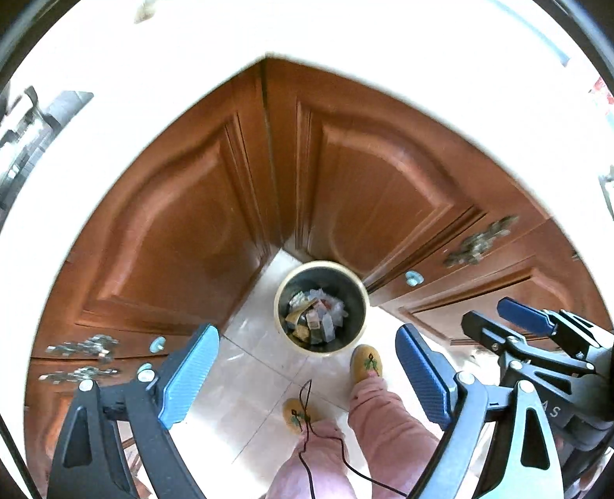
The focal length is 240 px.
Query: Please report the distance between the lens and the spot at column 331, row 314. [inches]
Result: 27.6 in
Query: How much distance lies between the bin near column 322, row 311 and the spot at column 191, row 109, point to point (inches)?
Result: 24.6 in
